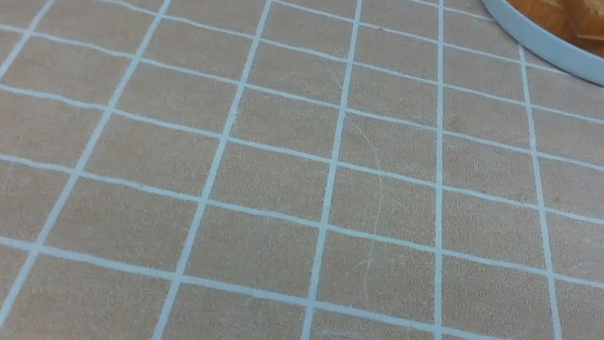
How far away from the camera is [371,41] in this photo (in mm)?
446

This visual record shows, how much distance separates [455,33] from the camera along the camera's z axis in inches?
18.59

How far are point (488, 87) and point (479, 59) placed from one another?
0.104 feet

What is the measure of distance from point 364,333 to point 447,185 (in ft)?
0.35

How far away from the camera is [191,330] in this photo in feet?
0.86

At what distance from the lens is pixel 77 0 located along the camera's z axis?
16.32 inches

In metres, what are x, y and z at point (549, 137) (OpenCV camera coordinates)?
(0.137, -0.018, 0.404)

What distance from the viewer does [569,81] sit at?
17.72 inches

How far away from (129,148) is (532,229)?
0.19m

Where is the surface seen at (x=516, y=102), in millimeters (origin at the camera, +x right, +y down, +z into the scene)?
(123, -39, 423)

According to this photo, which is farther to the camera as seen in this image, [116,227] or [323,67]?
[323,67]

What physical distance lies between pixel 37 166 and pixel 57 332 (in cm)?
8.5

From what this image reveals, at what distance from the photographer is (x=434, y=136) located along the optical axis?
0.38 m

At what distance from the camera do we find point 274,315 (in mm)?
275

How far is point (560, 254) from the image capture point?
0.33 meters

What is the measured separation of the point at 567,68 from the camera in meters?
0.44

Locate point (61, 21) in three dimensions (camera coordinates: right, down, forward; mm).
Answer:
(-121, -75, 396)

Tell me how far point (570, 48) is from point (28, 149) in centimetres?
29.1

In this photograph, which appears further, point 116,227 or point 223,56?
point 223,56

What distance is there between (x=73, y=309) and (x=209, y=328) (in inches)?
1.83
